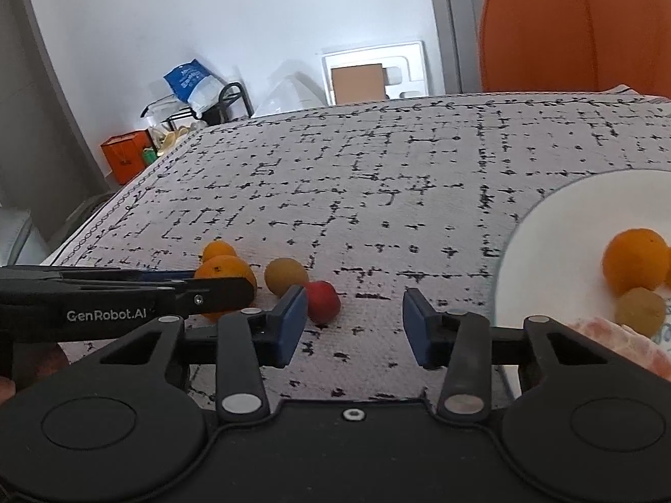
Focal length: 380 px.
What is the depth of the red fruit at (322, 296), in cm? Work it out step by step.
Real size ≈ 2.4 cm
Edges: (320, 281), (326, 324)
Size in pixels = √((326 − 320)² + (324 − 281)²) = 43 px
Depth = focal length × real size ÷ size in pixels = 380 × 2.4 ÷ 43 = 21.2 cm
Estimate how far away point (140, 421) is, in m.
0.046
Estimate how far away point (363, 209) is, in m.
0.281
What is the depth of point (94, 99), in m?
2.136
